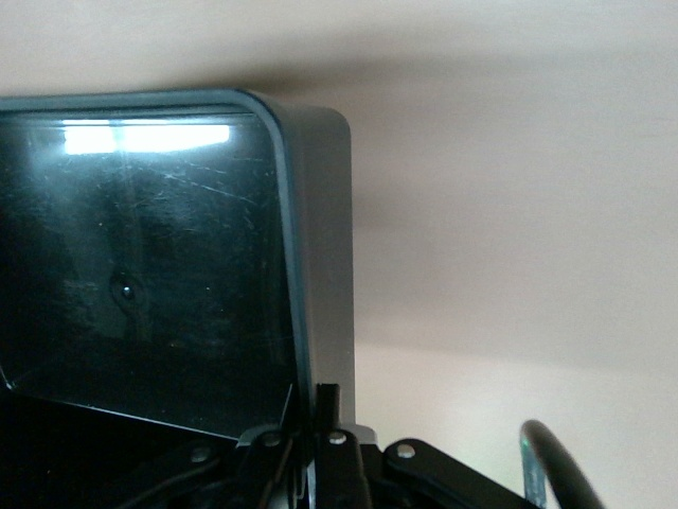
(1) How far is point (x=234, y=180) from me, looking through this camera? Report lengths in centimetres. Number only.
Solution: 22.8
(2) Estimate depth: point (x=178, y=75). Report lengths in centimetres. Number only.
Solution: 33.1
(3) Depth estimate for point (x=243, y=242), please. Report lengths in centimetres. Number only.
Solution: 24.2
